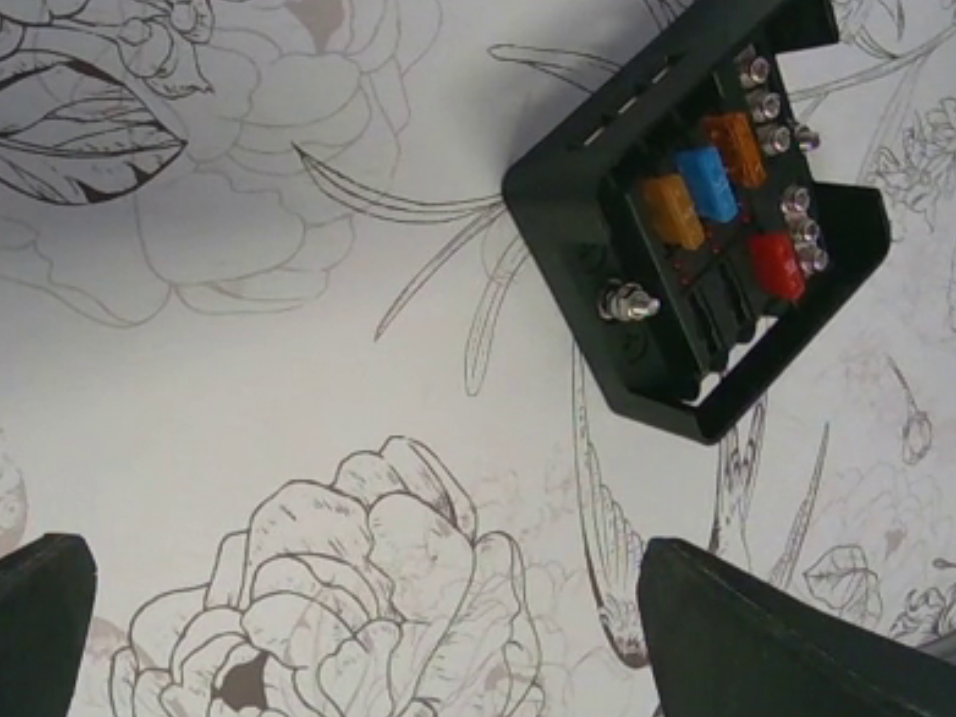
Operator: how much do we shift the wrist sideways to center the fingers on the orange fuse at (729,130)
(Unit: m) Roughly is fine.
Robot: 0.09 m to the right.
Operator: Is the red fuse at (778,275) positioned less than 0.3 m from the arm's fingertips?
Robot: Yep.
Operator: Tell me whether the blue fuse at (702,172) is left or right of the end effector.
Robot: Right.
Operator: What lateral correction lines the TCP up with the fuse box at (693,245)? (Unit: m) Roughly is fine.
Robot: 0.08 m to the right.
